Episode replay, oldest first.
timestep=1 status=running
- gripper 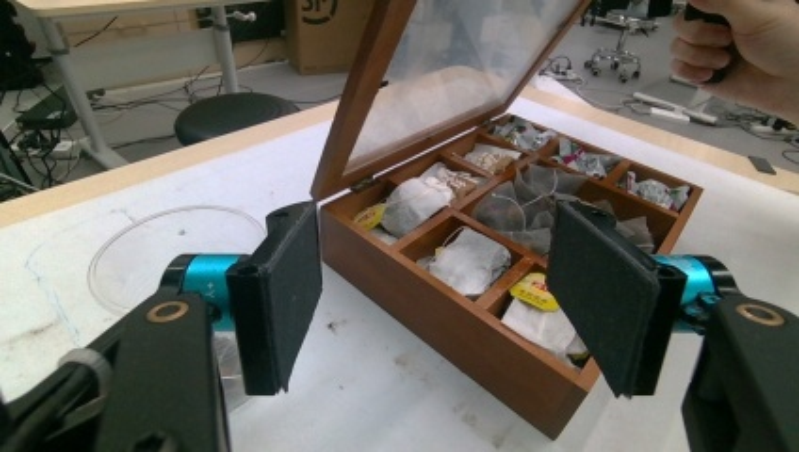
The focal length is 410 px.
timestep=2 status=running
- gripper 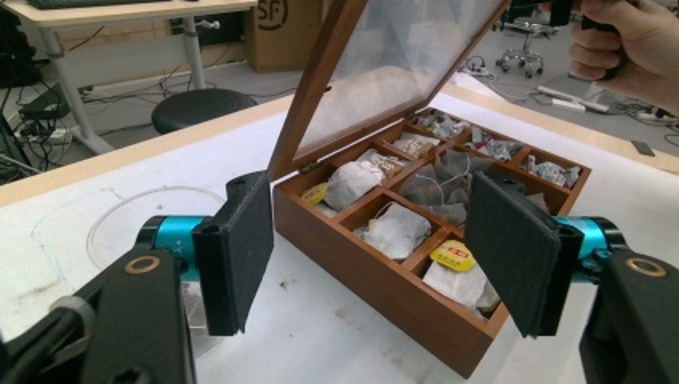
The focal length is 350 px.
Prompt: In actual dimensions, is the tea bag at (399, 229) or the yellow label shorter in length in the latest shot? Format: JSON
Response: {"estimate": "yellow label"}

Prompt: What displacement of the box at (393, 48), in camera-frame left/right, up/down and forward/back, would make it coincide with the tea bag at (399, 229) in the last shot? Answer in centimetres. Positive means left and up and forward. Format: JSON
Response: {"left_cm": -0.3, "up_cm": -13.9, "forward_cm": -0.8}

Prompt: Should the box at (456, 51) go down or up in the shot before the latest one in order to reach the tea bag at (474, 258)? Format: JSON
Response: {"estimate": "down"}

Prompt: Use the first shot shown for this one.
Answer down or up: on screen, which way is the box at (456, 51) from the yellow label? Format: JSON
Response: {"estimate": "up"}

